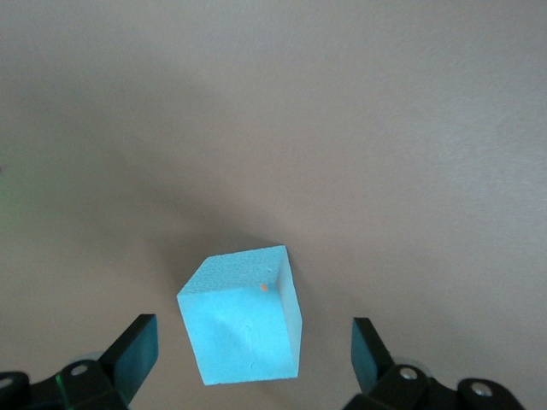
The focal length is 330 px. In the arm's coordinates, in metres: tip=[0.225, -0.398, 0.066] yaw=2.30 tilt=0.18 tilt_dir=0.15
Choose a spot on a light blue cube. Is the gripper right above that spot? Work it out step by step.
Light blue cube: pixel (243, 320)
Going straight down, the gripper lands at: (259, 318)
Error right in the image ≈ -0.009 m
Error up in the image ≈ -0.001 m
Image right, in the arm's axes = (cos(yaw), sin(yaw)) = (cos(2.30), sin(2.30)) = (-0.666, 0.746)
Image up, in the arm's axes = (-sin(yaw), cos(yaw)) = (-0.746, -0.666)
Move = error right · image right + error up · image up = -0.009 · (-0.666, 0.746) + (-0.001) · (-0.746, -0.666) = (0.007, -0.006) m
New position = tip + move = (0.225, -0.398) + (0.007, -0.006) = (0.232, -0.404) m
Length of the move = √(0.007² + (-0.006)²) = 0.009 m
Lined up (within 0.02 m)? 0.009 < 0.02, so yes
